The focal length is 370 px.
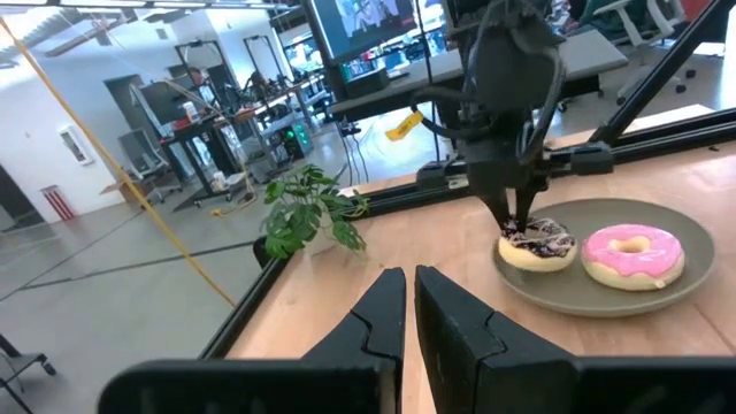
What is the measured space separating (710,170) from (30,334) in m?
3.90

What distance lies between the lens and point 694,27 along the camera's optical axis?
0.48 meters

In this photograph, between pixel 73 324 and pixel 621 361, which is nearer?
pixel 621 361

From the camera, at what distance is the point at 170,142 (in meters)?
4.32

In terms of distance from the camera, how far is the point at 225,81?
443.0 cm

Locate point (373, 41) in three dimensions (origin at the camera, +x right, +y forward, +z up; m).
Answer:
(0.007, 1.196, 0.545)

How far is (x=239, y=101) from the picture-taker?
4.47 metres

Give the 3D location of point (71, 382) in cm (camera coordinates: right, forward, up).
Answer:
(-164.0, 201.9, -93.9)

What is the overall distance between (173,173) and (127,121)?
86.6 cm

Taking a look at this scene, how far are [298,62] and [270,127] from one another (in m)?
0.91

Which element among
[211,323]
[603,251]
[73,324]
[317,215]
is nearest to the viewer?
[603,251]

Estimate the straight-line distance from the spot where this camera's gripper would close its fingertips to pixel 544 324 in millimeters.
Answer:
293

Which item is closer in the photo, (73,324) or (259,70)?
(73,324)

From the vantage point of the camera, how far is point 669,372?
3.5cm

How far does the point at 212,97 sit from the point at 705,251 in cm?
479.1

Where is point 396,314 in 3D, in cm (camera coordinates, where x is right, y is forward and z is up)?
(0.5, 7.4, -2.1)

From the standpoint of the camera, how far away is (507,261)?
0.40 meters

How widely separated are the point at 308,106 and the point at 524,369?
4920 millimetres

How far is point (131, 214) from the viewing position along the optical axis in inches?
194.60

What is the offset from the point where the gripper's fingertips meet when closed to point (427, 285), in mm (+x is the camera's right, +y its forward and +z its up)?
(4, -19, 1)

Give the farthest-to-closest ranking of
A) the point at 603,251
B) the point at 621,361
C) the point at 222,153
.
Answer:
the point at 222,153 > the point at 603,251 > the point at 621,361

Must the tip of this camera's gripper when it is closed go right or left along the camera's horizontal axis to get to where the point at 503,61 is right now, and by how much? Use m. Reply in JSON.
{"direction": "right", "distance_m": 0.090}

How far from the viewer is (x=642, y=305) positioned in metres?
0.31

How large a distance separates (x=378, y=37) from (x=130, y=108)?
481.0 cm

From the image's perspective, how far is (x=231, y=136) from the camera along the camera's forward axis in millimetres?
4479

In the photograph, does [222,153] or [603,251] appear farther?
[222,153]

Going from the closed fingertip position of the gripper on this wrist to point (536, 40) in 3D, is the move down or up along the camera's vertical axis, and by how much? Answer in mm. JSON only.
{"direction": "up", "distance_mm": 142}
